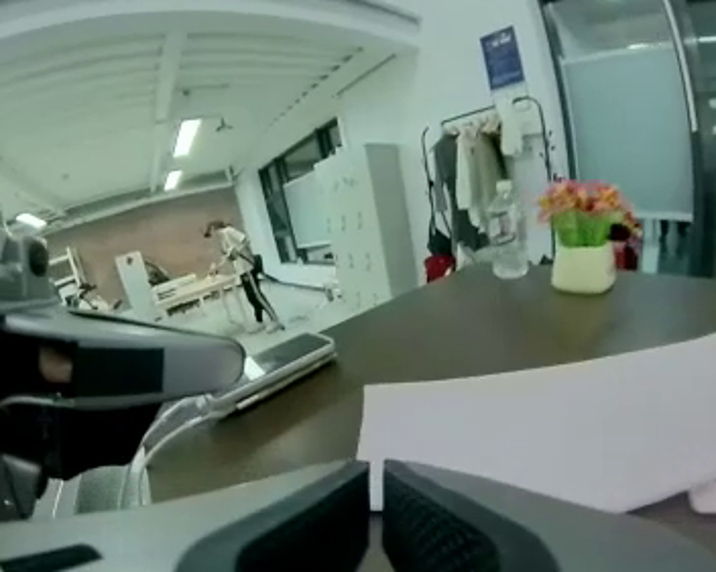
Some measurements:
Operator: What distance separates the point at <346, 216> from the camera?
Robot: 3.28m
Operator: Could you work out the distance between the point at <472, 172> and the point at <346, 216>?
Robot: 1.60m
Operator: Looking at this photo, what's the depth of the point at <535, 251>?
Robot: 2.19m
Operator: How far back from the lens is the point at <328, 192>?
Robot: 3.40m
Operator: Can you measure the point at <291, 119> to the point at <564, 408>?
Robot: 5.03m
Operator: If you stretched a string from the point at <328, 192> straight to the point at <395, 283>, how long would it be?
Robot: 1.28m
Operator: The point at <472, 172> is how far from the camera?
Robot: 1.95m
